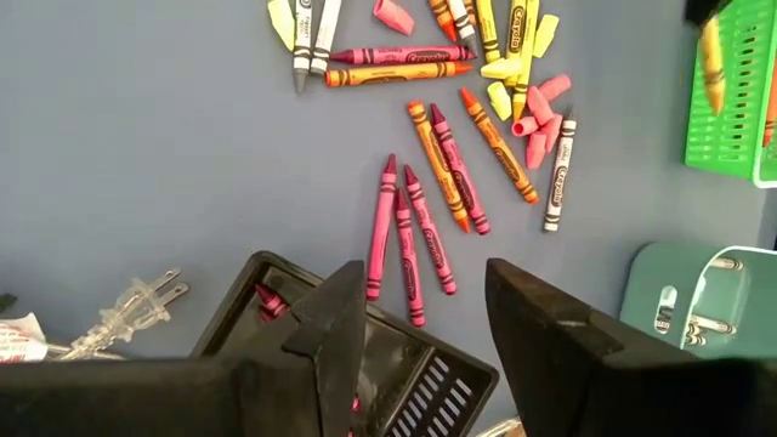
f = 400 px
Question: Would you say the black tray at x=279, y=322 is left or right of the gripper?
Answer: left

